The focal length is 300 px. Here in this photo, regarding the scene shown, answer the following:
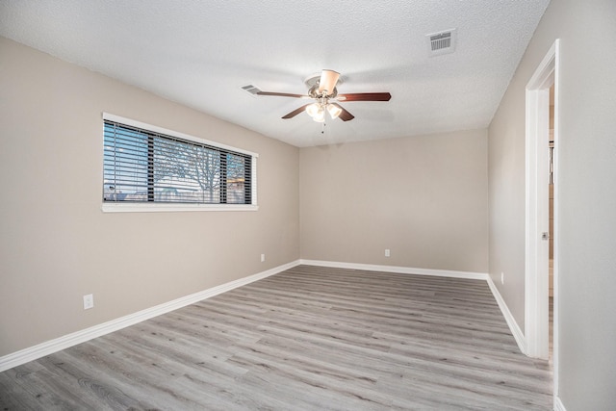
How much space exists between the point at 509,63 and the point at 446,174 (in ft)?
8.41

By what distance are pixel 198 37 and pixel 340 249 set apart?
14.5 ft

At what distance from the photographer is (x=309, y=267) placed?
230 inches

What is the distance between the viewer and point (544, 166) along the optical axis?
85.7 inches

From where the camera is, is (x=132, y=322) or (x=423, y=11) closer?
(x=423, y=11)

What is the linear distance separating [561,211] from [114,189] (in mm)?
3544

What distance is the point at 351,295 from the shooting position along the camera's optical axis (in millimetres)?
3947

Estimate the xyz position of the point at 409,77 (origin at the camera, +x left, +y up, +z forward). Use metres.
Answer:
(-0.98, 1.24, 2.89)

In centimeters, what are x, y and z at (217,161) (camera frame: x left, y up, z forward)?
(128, 62, 421)

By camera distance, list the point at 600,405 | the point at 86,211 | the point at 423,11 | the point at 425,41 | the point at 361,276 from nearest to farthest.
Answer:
the point at 600,405 → the point at 423,11 → the point at 425,41 → the point at 86,211 → the point at 361,276

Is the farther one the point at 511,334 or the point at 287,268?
the point at 287,268

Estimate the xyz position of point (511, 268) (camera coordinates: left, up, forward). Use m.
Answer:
(-1.96, -0.60, 2.88)

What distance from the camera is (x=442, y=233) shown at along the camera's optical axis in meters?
5.02

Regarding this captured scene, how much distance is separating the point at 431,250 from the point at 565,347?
11.9ft

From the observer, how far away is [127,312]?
9.88 feet

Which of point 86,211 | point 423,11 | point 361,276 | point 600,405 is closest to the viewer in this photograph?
point 600,405

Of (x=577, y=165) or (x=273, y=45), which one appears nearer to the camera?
(x=577, y=165)

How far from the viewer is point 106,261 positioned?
9.29 ft

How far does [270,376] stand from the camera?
208cm

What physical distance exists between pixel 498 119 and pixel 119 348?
4718mm

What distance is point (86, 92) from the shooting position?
2719 millimetres

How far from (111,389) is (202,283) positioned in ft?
6.44

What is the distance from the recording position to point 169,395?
1.88m
